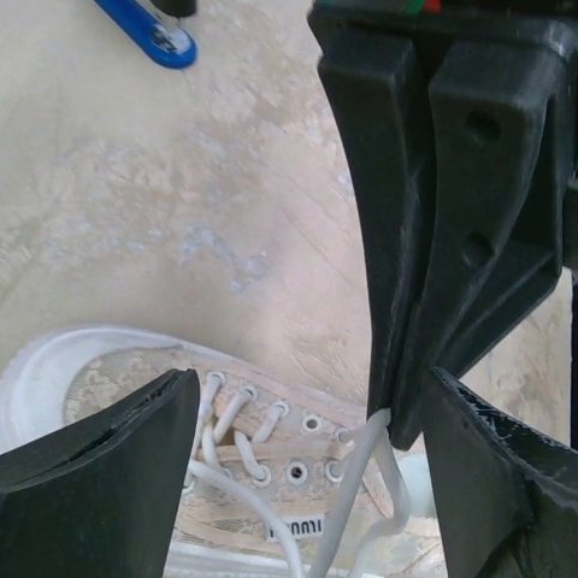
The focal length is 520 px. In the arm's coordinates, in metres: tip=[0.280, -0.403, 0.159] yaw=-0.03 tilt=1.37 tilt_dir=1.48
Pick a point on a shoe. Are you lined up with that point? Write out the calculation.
Shoe: pixel (282, 436)
Going straight down, the gripper lands at: (251, 448)
Gap right in the image ≈ 0.013 m
Gap up in the image ≈ 0.006 m
Image right, in the arm's axes = (cos(yaw), sin(yaw)) = (cos(-0.03), sin(-0.03)) = (1.000, -0.030)
Image up, in the arm's axes = (-sin(yaw), cos(yaw)) = (0.030, 1.000)
Move = gap right * image right + gap up * image up = 0.013 * (1.000, -0.030) + 0.006 * (0.030, 1.000) = (0.013, 0.006) m
New position = tip + move = (0.280, -0.403) + (0.013, 0.006) = (0.293, -0.397) m
Length of the move = sqrt(0.013^2 + 0.006^2) = 0.014 m
Lined up (within 0.02 m)? 0.014 < 0.02, so yes
